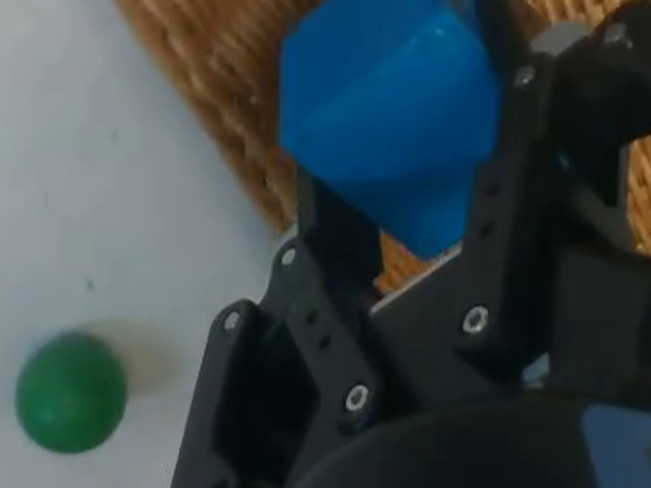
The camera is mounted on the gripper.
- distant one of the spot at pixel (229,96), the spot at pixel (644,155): The spot at pixel (644,155)
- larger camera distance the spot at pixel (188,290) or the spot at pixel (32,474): The spot at pixel (32,474)
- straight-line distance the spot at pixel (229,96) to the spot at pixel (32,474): 26 centimetres
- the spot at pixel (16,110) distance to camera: 36 centimetres
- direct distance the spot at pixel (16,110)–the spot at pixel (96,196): 4 centimetres
